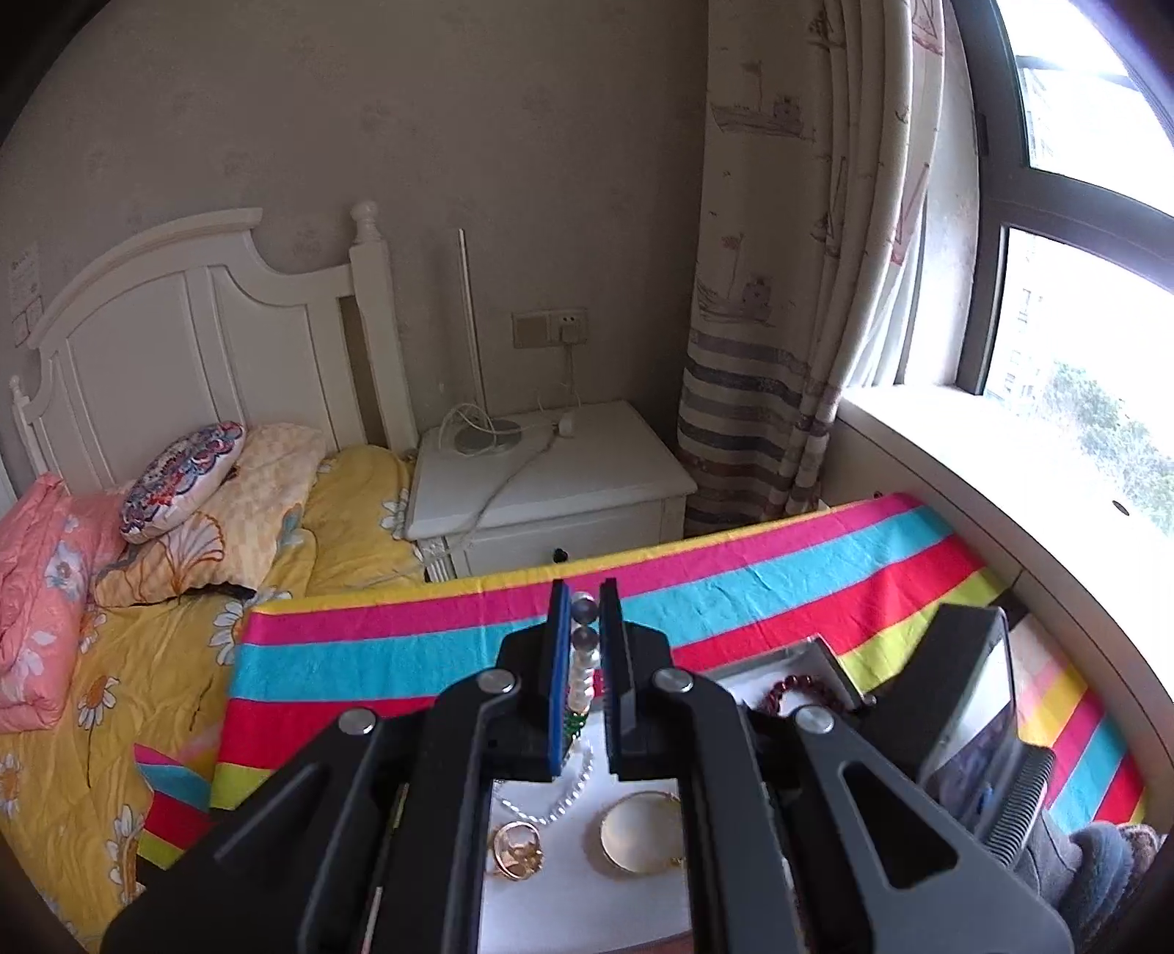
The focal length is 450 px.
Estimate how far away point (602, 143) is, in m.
0.789
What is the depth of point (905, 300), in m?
0.579
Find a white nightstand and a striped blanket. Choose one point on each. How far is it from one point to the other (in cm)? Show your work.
White nightstand: pixel (609, 488), depth ≈ 81.1 cm
Striped blanket: pixel (862, 574), depth ≈ 39.9 cm
Offset across the image ≈ 25.9 cm
Depth offset = 81.1 - 39.9 = 41.2 cm
Distance = √(offset across the image² + depth offset²) = √(25.9² + 41.2²) = 48.7 cm
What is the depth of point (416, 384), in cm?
99.0
